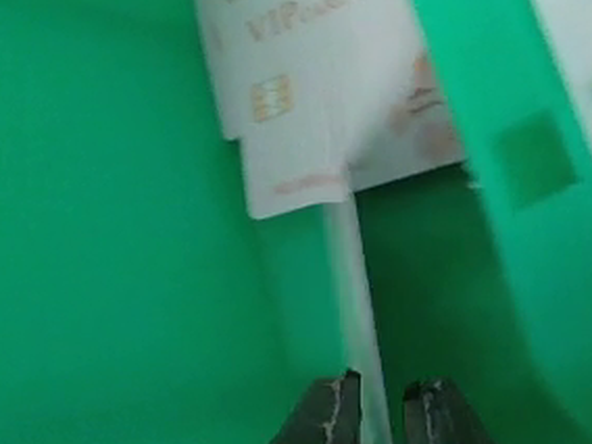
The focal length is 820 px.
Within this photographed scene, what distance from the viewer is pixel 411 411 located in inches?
3.41

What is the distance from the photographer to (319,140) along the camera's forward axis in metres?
0.174

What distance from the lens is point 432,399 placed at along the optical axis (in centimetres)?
8.6

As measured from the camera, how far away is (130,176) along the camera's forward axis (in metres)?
0.173

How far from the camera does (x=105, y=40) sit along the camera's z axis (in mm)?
182

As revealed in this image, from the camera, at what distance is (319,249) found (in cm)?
18.0

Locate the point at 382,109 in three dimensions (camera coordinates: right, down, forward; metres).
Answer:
(0.018, -0.023, 0.164)

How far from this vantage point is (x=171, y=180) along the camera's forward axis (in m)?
0.181

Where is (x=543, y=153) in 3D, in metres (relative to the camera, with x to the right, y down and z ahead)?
(0.019, -0.005, 0.062)

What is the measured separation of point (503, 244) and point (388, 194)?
0.349 feet

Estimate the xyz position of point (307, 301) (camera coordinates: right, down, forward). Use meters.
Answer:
(0.003, 0.017, 0.182)

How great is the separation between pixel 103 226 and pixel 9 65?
0.120ft

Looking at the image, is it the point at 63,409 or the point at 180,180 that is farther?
the point at 180,180

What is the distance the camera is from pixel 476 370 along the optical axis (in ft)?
0.508

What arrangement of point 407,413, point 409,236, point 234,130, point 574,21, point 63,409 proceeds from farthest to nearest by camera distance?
point 234,130 → point 409,236 → point 63,409 → point 407,413 → point 574,21

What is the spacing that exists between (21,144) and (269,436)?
0.076 metres

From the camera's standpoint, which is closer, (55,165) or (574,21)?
(574,21)

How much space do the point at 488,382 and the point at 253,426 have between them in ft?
0.161

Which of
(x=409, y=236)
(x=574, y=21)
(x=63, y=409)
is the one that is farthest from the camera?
(x=409, y=236)

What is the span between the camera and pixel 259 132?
0.186 m

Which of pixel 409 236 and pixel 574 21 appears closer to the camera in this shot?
pixel 574 21

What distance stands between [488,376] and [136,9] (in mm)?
114

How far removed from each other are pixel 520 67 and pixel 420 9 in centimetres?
1.2
